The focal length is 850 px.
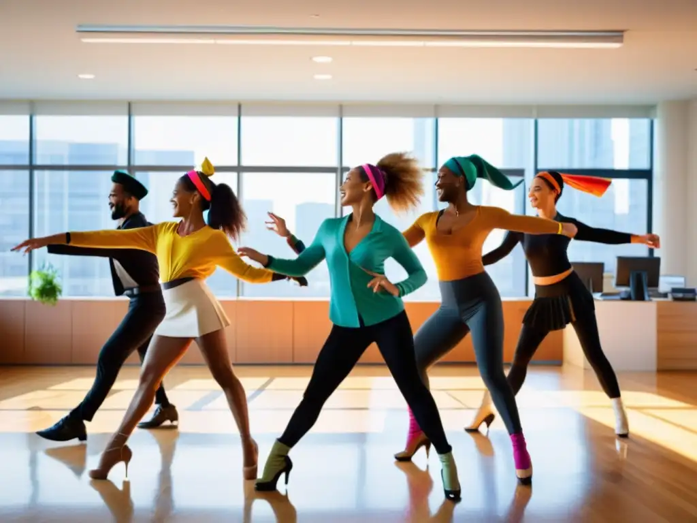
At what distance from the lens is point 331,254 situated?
3.77m

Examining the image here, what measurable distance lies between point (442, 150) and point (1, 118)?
5155 mm

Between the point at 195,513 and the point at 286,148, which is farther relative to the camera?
the point at 286,148

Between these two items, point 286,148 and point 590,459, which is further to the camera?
point 286,148

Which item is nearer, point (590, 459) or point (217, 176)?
point (590, 459)

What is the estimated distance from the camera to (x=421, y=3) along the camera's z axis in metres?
5.89

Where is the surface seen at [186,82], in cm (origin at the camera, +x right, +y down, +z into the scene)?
(-167, -184, 871)

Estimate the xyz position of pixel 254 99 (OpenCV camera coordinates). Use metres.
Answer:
(-1.08, -1.86, 9.73)

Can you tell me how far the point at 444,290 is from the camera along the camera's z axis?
4277 millimetres

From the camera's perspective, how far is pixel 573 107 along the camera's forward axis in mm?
9914

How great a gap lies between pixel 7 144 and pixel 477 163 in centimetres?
719

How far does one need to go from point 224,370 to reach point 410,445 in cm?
113

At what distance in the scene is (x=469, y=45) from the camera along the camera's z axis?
695 cm

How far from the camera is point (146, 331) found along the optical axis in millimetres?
4852

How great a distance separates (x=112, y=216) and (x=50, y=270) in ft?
16.6

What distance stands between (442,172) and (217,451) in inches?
78.9

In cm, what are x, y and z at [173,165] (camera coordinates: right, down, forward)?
(-203, -111, 982)

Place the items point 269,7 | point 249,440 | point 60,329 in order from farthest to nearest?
point 60,329
point 269,7
point 249,440

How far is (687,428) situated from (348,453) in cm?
241

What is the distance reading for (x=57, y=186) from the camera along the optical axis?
9.87 meters

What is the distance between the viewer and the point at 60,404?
650 cm

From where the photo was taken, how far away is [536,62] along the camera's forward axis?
25.2 ft

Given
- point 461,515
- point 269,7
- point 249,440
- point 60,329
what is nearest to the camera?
point 461,515
